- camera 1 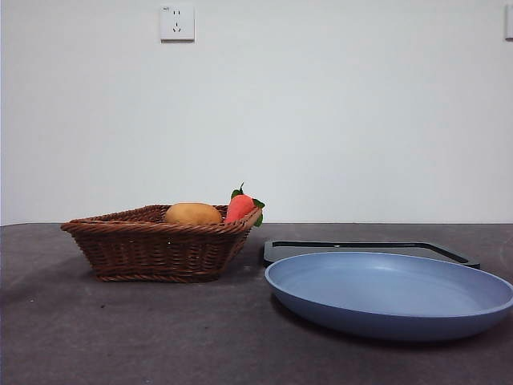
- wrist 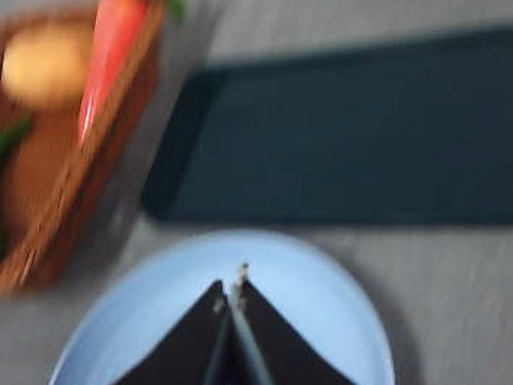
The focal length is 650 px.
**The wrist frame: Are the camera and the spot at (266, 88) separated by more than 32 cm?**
yep

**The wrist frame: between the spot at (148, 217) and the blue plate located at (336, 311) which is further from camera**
the spot at (148, 217)

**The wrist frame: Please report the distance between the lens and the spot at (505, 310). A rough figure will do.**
34 cm

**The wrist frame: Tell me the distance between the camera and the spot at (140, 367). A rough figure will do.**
9 cm

